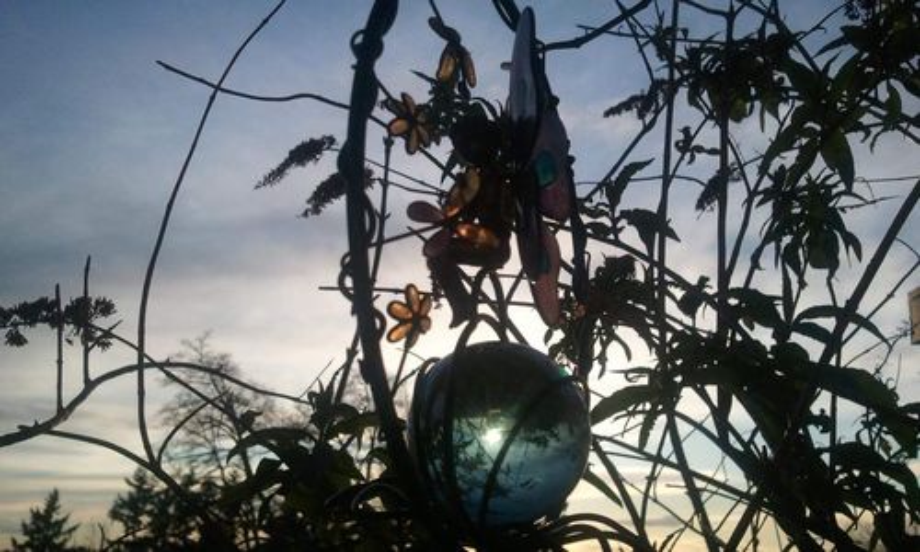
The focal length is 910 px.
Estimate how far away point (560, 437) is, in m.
0.420
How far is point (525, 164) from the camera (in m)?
0.414
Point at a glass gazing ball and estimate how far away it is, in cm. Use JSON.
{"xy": [499, 435], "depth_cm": 41.0}
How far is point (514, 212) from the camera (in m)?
0.425
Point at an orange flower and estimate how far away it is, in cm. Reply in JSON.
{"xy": [409, 315], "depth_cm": 46.2}
